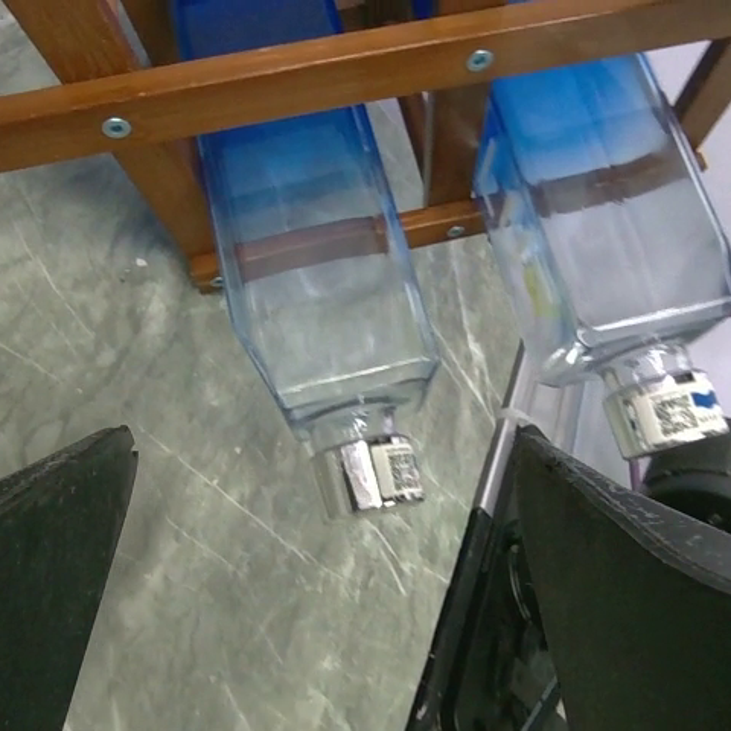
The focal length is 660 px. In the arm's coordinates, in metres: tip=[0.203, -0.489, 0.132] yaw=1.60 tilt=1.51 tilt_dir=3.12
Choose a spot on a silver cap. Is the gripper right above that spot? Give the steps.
Silver cap: pixel (370, 478)
Spot straight below the gripper: (107, 561)
Gap right in the image: about 0.042 m
Gap up in the image: about 0.016 m
Image right, in the arm's axes = (cos(yaw), sin(yaw)) = (cos(1.60), sin(1.60)) = (-0.029, 1.000)
Image up, in the arm's axes = (-sin(yaw), cos(yaw)) = (-1.000, -0.029)
Move = gap right * image right + gap up * image up = 0.042 * (-0.029, 1.000) + 0.016 * (-1.000, -0.029) = (-0.017, 0.042) m
Target = tip + move = (0.203, -0.489) + (-0.017, 0.042) = (0.186, -0.447) m
Length of the move = sqrt((-0.017)^2 + 0.042^2) = 0.045 m
Lined up (within 0.02 m)? 0.045 >= 0.02, so no
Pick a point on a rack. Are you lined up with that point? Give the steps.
Rack: pixel (128, 110)
Spot straight below the gripper: (107, 561)
Gap right in the image: about -0.060 m (measured parallel to the ground, though from here the point appears right of the landing spot)
Gap up in the image: about 0.085 m
Image right, in the arm's axes = (cos(yaw), sin(yaw)) = (cos(1.60), sin(1.60)) = (-0.029, 1.000)
Image up, in the arm's axes = (-sin(yaw), cos(yaw)) = (-1.000, -0.029)
Move = gap right * image right + gap up * image up = -0.060 * (-0.029, 1.000) + 0.085 * (-1.000, -0.029) = (-0.083, -0.062) m
Target = tip + move = (0.203, -0.489) + (-0.083, -0.062) = (0.120, -0.551) m
Length of the move = sqrt((-0.083)^2 + (-0.062)^2) = 0.104 m
Lined up (within 0.02 m)? 0.104 >= 0.02, so no
